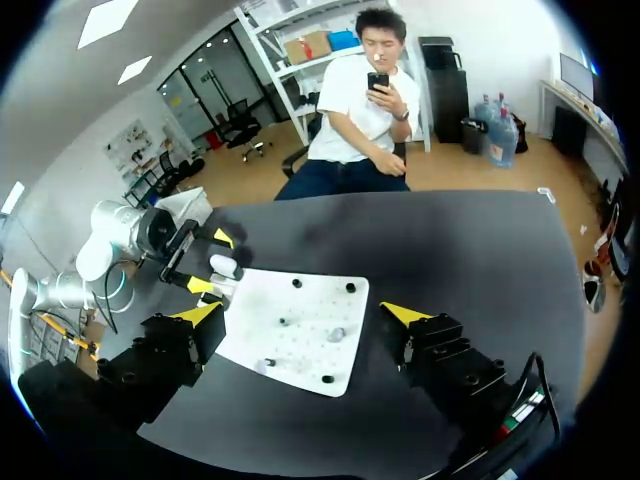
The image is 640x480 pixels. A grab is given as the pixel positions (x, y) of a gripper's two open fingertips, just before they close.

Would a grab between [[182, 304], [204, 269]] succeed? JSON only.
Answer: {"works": true}

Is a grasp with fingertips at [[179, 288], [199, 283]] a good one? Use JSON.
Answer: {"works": false, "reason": "too_narrow"}

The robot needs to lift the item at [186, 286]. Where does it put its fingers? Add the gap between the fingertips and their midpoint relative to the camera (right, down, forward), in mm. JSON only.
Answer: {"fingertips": [[186, 305], [201, 270]], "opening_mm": 69, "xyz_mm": [-190, 90, 307]}

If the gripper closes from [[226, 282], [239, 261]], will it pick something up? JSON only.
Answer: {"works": true}

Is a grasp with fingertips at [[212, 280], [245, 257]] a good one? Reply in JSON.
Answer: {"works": false, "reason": "blocked"}

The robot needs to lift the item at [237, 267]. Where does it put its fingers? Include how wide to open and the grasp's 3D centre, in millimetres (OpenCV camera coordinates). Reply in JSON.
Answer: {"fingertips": [[221, 283], [237, 257]], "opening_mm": 57, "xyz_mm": [-142, 68, 360]}

